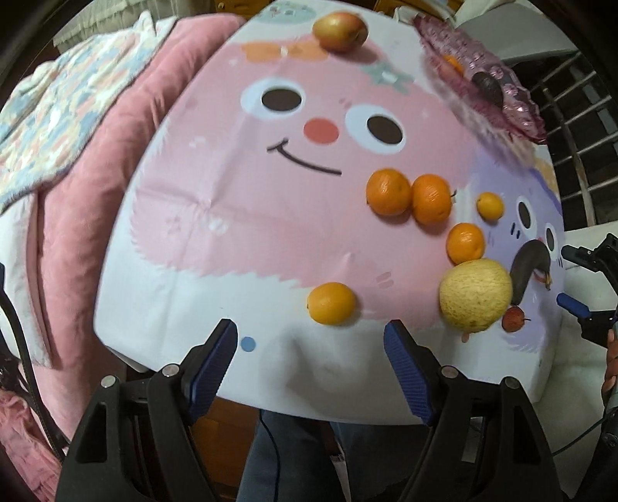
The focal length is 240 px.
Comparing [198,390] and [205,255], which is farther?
[205,255]

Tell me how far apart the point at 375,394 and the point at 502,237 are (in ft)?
0.78

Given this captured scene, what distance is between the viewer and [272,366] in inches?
7.05

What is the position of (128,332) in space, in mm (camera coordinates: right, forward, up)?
(-164, 165, -64)

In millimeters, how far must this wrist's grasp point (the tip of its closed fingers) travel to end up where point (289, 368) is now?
74

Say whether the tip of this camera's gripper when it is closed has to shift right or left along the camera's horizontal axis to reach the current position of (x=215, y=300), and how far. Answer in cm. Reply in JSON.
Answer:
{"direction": "left", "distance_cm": 7.4}

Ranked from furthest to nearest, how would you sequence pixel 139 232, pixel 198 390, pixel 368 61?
pixel 368 61 → pixel 139 232 → pixel 198 390

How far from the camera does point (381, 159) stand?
0.689 feet

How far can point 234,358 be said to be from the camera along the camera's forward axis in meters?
0.18

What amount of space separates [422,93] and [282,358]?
35.6 centimetres

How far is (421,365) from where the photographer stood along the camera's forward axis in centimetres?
7.7

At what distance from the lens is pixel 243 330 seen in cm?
18.0

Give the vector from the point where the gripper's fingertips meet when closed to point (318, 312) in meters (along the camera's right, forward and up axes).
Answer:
(0.008, 0.034, 0.000)

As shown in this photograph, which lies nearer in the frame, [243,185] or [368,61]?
[243,185]

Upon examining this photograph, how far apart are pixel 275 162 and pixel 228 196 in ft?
0.17

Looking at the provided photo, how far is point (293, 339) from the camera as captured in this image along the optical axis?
0.18 metres

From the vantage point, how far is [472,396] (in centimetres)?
6.0

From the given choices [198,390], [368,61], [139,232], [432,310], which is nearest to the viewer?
[198,390]

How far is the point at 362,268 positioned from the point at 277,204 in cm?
8.9

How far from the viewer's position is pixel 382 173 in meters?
0.18

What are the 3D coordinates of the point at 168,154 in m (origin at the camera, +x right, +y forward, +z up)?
(-0.136, 0.186, 0.104)

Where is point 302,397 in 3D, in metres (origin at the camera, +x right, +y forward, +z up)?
(-0.005, 0.179, -0.115)

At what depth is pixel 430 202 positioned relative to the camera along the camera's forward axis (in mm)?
174

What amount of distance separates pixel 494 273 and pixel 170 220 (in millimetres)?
272

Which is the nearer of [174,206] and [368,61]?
[174,206]

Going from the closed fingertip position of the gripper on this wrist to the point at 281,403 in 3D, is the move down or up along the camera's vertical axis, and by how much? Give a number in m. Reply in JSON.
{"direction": "down", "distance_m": 0.085}

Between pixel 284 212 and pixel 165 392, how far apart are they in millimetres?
159
